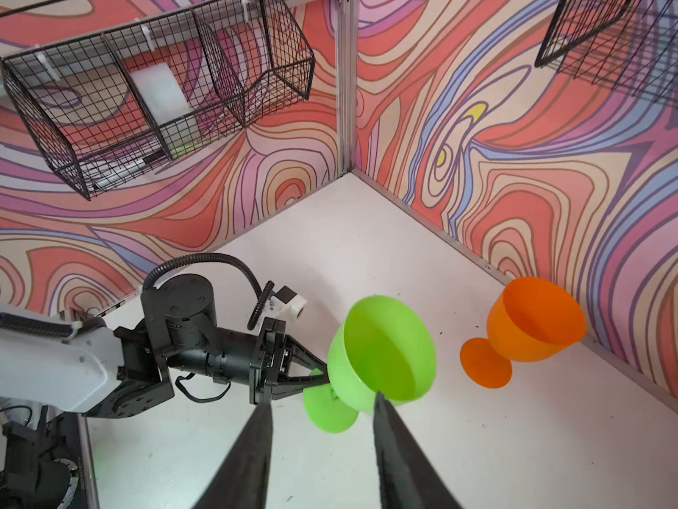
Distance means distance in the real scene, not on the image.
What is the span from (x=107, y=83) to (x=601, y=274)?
0.79m

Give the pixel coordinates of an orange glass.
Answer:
[535, 326]

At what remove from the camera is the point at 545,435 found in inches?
16.41

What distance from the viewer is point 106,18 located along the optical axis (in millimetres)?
360

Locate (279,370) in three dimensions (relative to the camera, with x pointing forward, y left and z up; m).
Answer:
(0.338, 0.073, -0.130)

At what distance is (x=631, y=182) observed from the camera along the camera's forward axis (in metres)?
0.40

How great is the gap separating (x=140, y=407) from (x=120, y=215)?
1.260ft

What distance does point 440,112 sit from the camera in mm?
549

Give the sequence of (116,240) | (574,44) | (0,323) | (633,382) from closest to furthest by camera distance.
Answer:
1. (0,323)
2. (574,44)
3. (633,382)
4. (116,240)

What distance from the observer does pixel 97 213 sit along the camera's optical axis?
0.49 meters

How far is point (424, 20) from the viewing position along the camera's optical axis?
1.614 feet

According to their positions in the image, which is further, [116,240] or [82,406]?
[116,240]

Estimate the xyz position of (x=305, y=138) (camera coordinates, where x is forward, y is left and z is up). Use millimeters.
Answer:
(699, 87, 269)

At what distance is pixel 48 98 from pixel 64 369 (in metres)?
0.37

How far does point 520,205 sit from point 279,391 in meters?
0.48

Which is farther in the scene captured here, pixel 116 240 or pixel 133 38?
pixel 116 240

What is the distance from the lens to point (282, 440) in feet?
1.34

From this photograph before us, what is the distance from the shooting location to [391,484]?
74 mm
